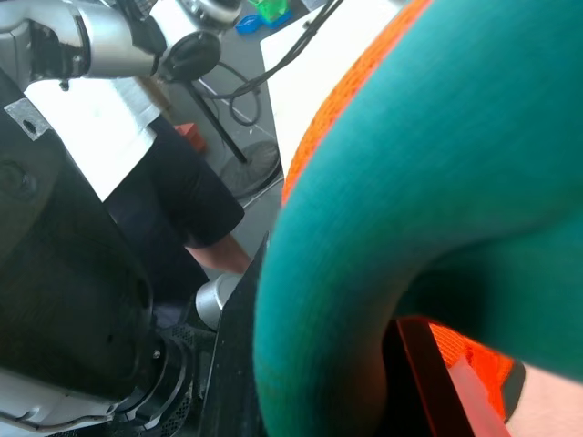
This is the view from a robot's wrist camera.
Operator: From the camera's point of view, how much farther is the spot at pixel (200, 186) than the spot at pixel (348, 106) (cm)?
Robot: 66.8
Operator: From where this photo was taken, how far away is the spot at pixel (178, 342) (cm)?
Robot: 35.5
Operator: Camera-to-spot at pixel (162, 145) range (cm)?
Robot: 64.7
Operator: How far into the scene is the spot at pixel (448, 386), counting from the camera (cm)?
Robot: 6.0
